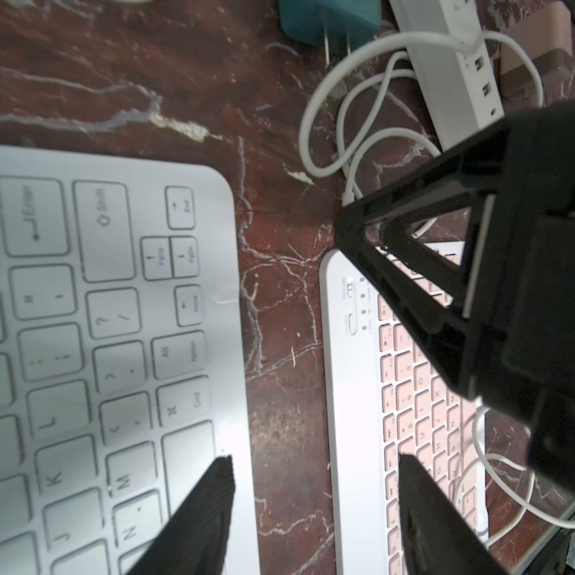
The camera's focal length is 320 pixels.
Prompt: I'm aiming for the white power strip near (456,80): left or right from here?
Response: Right

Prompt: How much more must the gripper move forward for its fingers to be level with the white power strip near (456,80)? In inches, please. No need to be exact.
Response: 6 in

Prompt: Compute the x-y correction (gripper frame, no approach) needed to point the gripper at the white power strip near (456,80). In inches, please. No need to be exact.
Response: 3 in to the right / 4 in up

